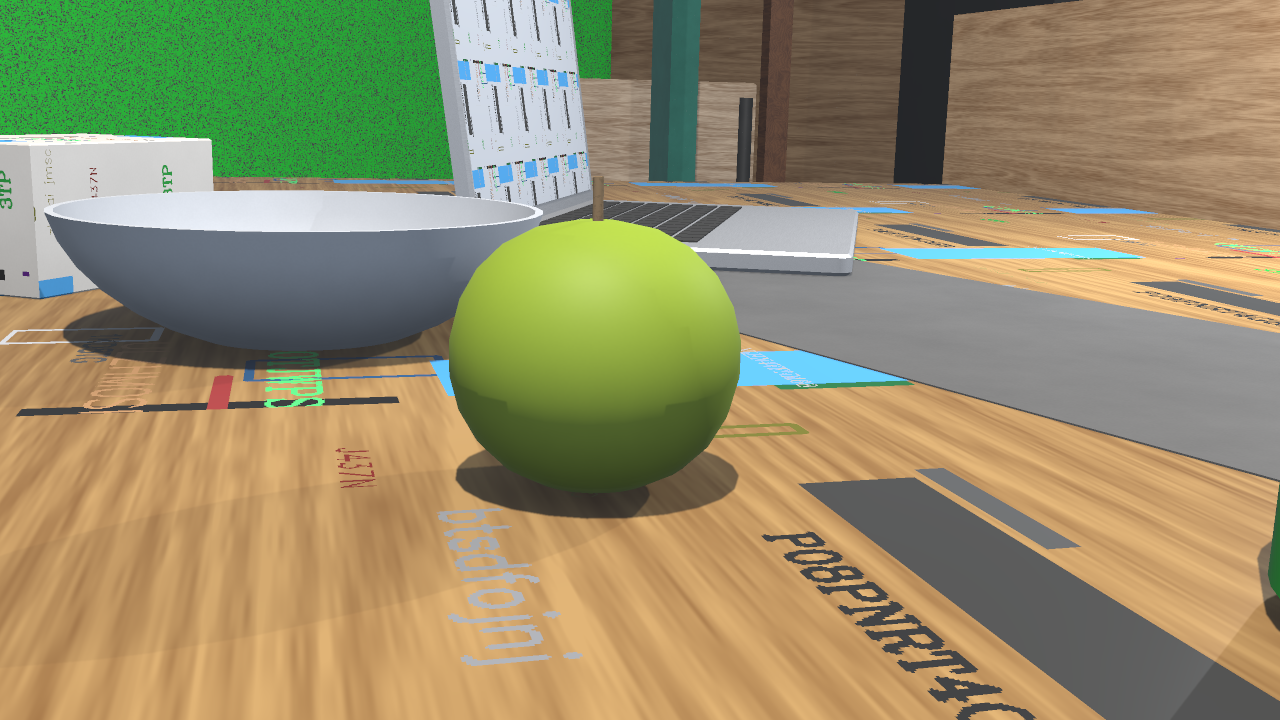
(1) The laptop near [545, 147]: how much farther than the bowl near [287, 268]? (Unit: mm) A rough figure will do. Tell me briefly.
Solution: My estimate is 486 millimeters.
(2) 8000 millimeters — is the surface at [430, 89] closer than that to the camera?
Solution: Yes.
(3) how much further is the surface at [37, 162] than the surface at [244, 263] from the cam
(Unit: mm) A rough figure will do. Tell me briefly.
Solution: That's about 140 millimeters.
(4) I need to know if the surface at [1040, 247] is closer than 500 millimeters to the camera.
Solution: No.
(5) Taking 500 millimeters as the threshold, is the surface at [572, 325] beyond it from the camera?
Solution: No.
(6) I'd like the distance from the camera to the surface at [661, 191]. (Unit: mm) A rough figure will do. Tell me briefly.
Solution: The surface at [661, 191] sits about 1330 millimeters away.
(7) Distance of the bowl near [287, 268] relative to the surface at [1040, 247]? (Unit: mm) A rough figure will do. Tell me briefly.
Solution: Estimated: 609 millimeters.
(8) What's the as-the-crow-flies distance from the surface at [588, 185] to the laptop near [545, 147]? (Unit: mm) A rough figure will do. Tell me briefly.
Solution: Straight line: 126 millimeters.
